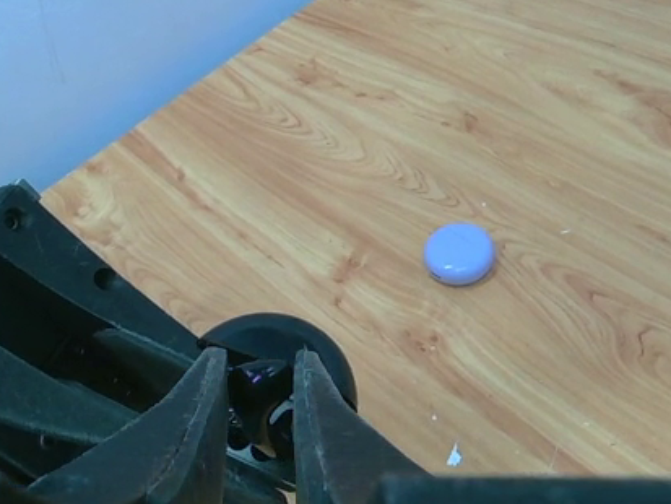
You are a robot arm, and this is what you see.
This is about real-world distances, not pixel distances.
Question: Distance between the point at (506, 85) and the point at (233, 217) please
Roughly is fine.
Answer: 27 centimeters

Question: How far does the point at (233, 217) lie from the point of view of this shot? Roughly is fine.
Answer: 55 centimeters

Question: How far from the camera would you say the point at (33, 112) is? Roughly is fine.
Answer: 62 centimeters

Question: Depth to the point at (220, 309), please. Roughly is fine.
Answer: 49 centimeters

Question: Which of the point at (372, 82) and the point at (322, 244) is at the greater distance from the camera?
Answer: The point at (372, 82)

Question: What's the distance to the point at (506, 85) from the camera position? Roughly is fine.
Answer: 59 centimeters

Question: In this picture, how far from the camera is the point at (532, 187)? Roughly is fine.
Answer: 51 centimeters

Question: In the actual world, the point at (372, 82) is how far from the point at (220, 309)? Roughly is fine.
Answer: 29 centimeters

